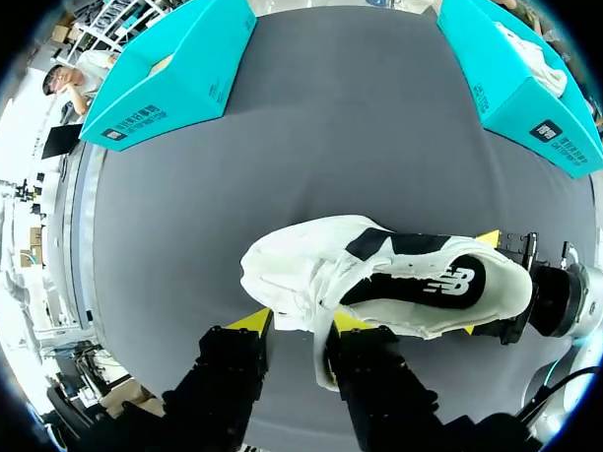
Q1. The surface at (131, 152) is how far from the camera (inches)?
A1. 13.4 inches

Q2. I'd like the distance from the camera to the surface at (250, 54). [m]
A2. 0.278 meters

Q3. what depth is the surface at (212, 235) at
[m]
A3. 0.272 meters

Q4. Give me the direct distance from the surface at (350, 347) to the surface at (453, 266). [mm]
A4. 168 millimeters

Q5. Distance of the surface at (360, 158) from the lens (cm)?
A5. 23.3 centimeters

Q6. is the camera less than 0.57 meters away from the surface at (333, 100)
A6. Yes

